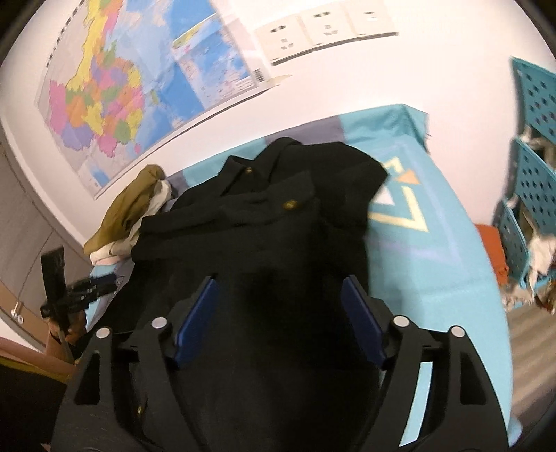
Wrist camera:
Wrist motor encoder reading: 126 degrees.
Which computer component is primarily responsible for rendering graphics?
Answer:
The graphics processing unit (GPU)
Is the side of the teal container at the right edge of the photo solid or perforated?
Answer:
Perforated
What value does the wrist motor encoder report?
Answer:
126 degrees
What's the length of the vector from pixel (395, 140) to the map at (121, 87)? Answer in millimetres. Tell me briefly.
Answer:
About 650 mm, straight-line.
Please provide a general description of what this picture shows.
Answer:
The picture shows a pile of dark fabric on a light blue patterned surface, with a colourful map on the white wall behind it and parts of a gripper in the foreground.
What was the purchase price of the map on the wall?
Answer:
The price of the map cannot be determined from the photo.
